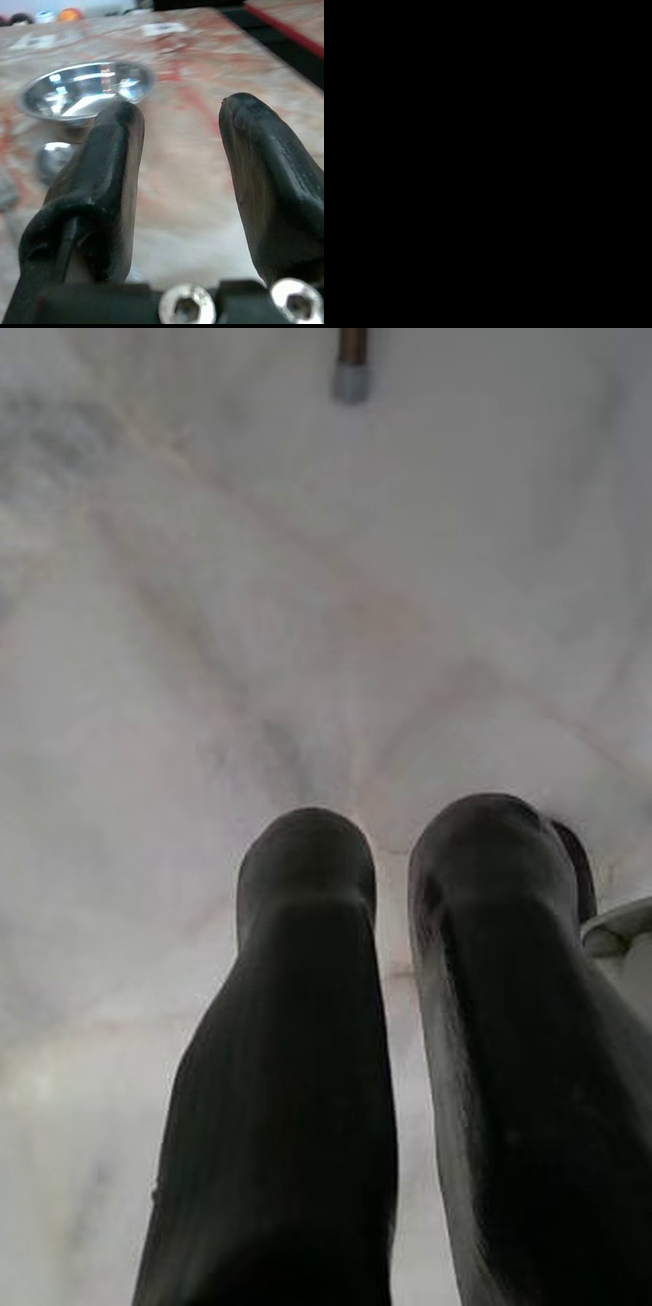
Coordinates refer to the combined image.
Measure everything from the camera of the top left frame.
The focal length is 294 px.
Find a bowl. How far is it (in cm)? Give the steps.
Position in the image: (88, 89)
Endpoints: (27, 112), (149, 71)
Apparent size = √((149 − 27)² + (112 − 71)²) = 129 px
Actual size ≈ 15.1 cm
Depth = focal length × actual size ÷ apparent size = 294 × 15.1 ÷ 129 = 34.4 cm
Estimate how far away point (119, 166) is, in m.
0.06
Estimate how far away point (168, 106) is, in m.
0.39
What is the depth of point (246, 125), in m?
0.08
